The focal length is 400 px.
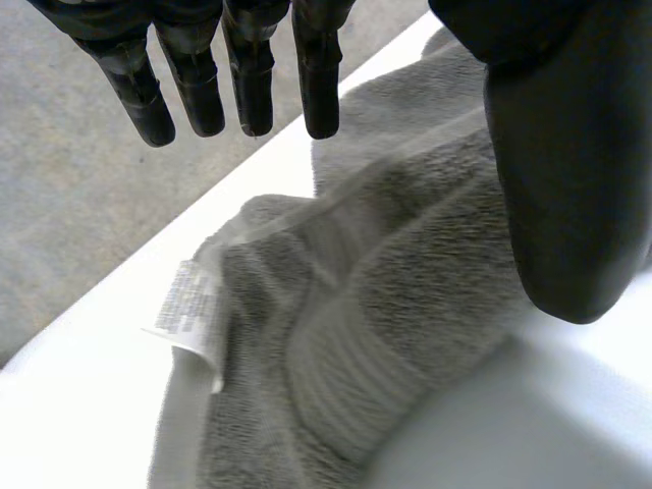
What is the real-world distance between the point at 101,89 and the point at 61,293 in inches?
12.24

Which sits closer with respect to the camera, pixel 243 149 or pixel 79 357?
pixel 79 357

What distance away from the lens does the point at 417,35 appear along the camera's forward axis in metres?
0.689

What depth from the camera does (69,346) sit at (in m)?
0.471

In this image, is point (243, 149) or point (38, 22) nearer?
point (38, 22)

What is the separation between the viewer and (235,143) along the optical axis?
664 millimetres

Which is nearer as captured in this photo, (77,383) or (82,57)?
(77,383)

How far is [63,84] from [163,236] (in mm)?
246

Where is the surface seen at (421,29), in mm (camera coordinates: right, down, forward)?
(167, -388, 703)

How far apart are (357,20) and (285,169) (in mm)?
350

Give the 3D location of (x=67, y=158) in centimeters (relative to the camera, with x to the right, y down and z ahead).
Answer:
(-37.1, -12.8, 56.8)

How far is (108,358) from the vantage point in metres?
0.402

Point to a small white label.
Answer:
(188, 311)

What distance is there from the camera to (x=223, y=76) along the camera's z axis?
0.630m

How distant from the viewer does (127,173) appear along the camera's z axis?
60.6 centimetres

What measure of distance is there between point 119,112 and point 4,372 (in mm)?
391

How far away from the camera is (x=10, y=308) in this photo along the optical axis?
1.906 ft

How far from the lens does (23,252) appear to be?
572 millimetres
